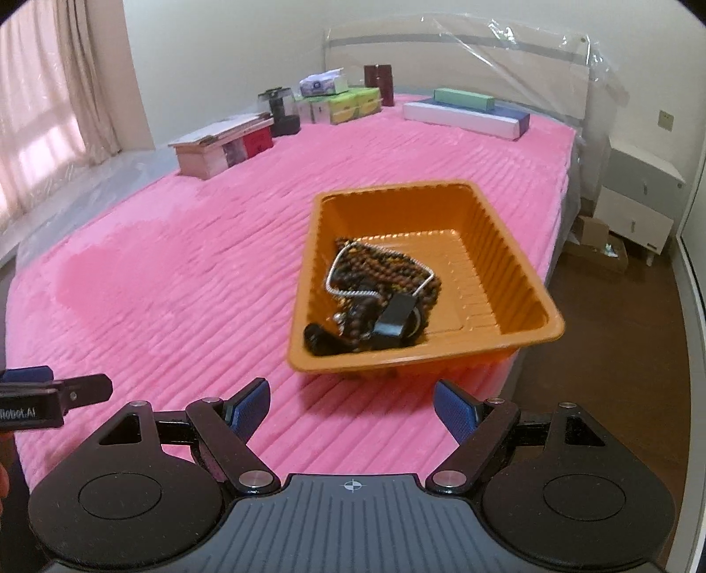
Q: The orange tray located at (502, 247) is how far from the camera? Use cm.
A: 28.9 cm
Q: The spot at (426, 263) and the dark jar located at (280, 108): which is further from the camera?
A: the dark jar located at (280, 108)
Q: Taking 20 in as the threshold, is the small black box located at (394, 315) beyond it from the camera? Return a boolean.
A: false
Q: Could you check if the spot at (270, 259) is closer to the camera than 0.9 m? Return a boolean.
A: true
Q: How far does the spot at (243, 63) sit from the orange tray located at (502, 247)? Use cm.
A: 169.5 cm
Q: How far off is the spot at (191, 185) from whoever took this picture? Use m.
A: 0.657 m
